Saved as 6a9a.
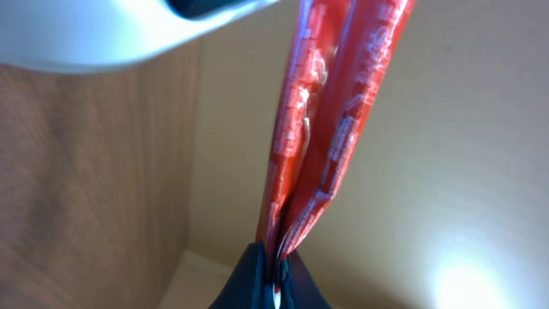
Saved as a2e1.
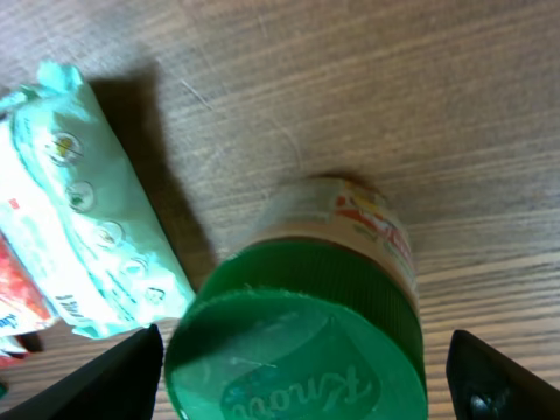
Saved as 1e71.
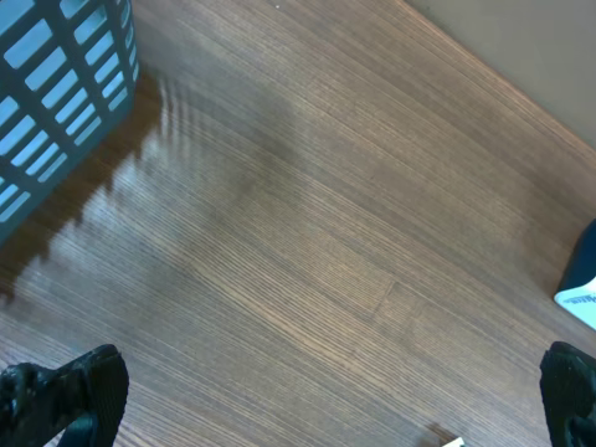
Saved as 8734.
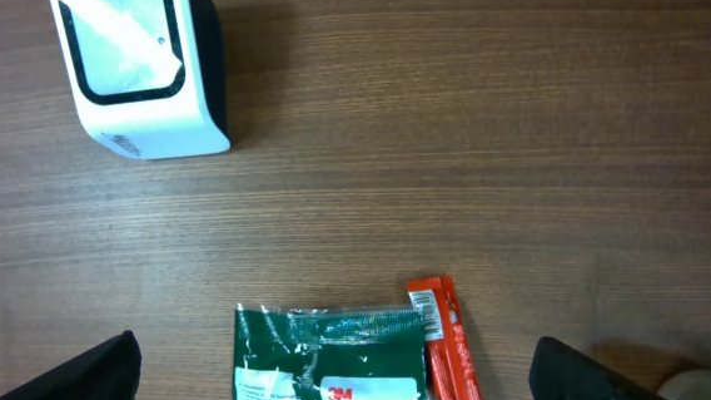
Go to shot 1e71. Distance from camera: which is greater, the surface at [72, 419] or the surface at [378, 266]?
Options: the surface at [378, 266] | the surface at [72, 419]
the surface at [378, 266]

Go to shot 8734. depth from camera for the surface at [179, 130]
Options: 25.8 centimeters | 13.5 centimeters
25.8 centimeters

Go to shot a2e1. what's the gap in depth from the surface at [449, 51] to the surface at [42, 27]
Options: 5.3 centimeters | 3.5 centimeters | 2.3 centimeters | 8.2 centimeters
3.5 centimeters

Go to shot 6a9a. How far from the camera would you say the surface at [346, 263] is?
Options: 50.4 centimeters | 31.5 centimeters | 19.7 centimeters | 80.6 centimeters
50.4 centimeters

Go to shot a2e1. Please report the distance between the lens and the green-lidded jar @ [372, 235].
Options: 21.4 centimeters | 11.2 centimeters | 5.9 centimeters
11.2 centimeters

